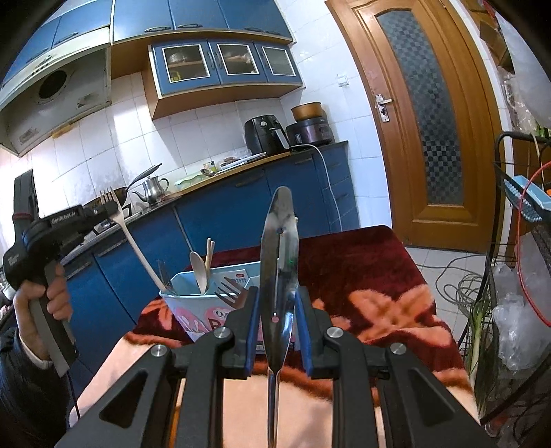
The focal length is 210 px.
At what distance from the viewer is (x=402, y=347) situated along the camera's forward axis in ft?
0.21

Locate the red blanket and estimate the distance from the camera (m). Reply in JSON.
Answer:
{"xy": [362, 276], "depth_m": 0.337}

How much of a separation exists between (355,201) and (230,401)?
1.59 meters

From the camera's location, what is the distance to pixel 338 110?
1.27 metres

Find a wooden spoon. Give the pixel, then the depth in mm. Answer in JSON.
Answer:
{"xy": [199, 272], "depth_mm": 279}

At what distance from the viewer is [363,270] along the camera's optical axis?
1.149 feet

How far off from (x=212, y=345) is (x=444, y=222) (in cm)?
144.2

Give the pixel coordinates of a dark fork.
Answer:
[232, 293]

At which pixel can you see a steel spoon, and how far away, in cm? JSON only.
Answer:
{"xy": [277, 262], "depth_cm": 12.5}

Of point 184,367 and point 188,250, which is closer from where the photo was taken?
point 184,367

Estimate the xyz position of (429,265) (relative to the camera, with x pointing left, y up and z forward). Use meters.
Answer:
(-0.960, -0.162, 1.062)

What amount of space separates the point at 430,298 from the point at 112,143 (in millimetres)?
1502

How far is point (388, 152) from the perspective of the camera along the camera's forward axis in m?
1.09

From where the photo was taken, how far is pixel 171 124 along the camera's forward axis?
3.564ft

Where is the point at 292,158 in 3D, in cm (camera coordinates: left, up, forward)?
(-8.7, 44.0, 108.4)

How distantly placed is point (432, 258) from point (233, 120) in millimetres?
1673

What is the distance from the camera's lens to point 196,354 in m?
0.06

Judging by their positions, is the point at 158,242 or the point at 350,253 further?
the point at 158,242

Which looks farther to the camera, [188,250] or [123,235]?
[188,250]

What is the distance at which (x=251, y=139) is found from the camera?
1228 mm

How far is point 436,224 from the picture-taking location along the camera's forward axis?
1.06 m
